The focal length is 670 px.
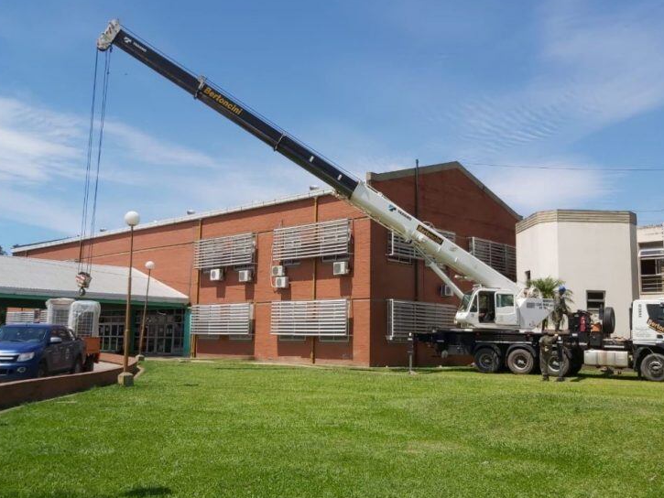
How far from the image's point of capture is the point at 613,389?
18079 millimetres

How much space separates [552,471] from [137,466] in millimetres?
4713

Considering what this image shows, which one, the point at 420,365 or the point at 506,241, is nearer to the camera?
the point at 420,365

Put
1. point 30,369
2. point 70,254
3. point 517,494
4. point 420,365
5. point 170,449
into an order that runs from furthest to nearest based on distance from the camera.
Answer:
1. point 70,254
2. point 420,365
3. point 30,369
4. point 170,449
5. point 517,494

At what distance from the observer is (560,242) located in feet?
102

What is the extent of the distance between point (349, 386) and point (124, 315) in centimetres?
3158

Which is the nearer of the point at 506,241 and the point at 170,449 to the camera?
the point at 170,449

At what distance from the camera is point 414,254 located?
31090 mm

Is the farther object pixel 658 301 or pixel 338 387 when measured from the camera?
pixel 658 301

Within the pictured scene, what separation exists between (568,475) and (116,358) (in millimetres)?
23224

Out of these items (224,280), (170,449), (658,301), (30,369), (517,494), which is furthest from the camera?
(224,280)

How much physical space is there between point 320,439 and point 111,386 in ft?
27.7

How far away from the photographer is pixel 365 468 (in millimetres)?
7662

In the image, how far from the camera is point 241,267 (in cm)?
3587

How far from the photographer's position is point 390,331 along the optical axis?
29.3 metres

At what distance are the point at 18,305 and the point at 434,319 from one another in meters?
23.5

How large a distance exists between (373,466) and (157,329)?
36925 millimetres

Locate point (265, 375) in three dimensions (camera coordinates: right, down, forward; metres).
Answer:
(-2.15, 4.08, 21.57)

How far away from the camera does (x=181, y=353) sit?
40.1 m

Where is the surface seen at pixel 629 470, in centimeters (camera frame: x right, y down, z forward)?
(342, 256, 768)

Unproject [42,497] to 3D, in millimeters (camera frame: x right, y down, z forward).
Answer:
(-2699, 2319, 6282)

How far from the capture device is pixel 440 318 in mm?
31883

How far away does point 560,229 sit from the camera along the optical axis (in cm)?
3117
